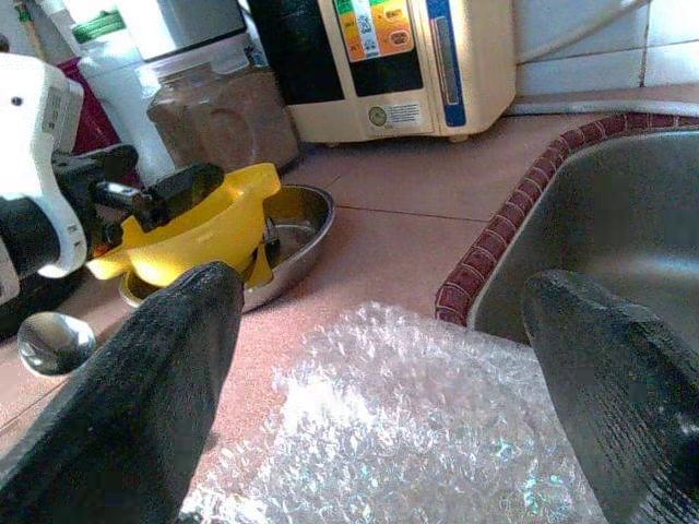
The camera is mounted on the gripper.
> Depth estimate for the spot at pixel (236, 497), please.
approx. 163 mm
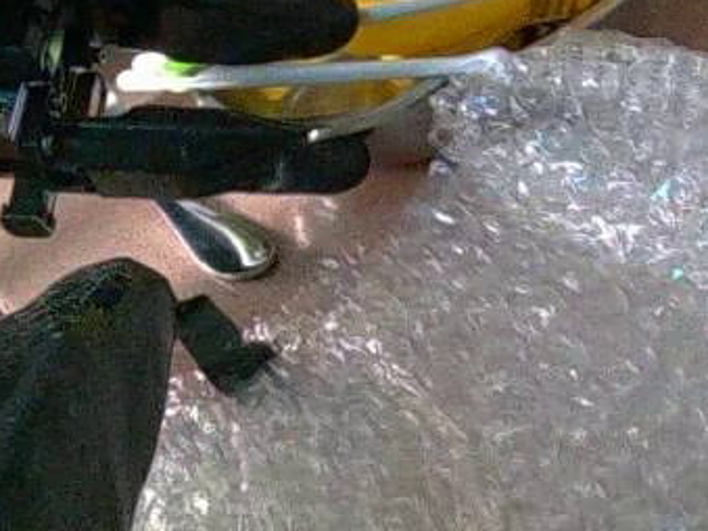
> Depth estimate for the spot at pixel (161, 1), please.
approx. 224 mm
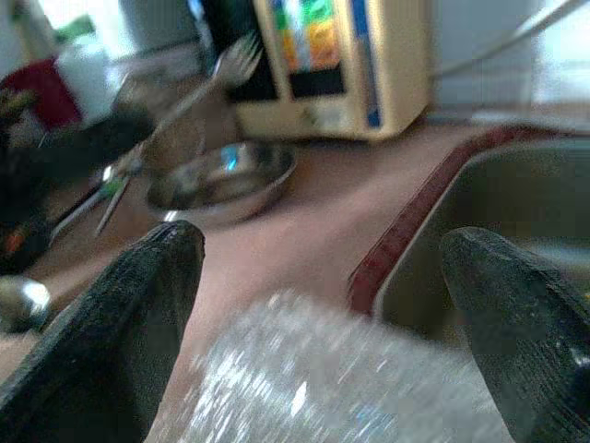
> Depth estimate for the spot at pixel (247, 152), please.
approx. 416 mm
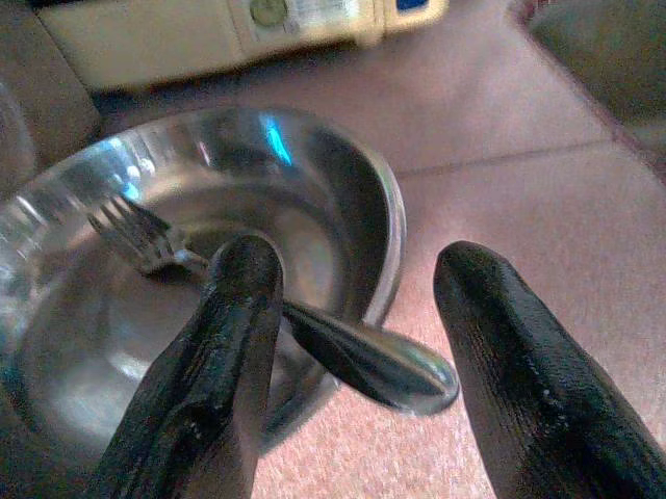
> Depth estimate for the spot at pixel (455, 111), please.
approx. 225 mm
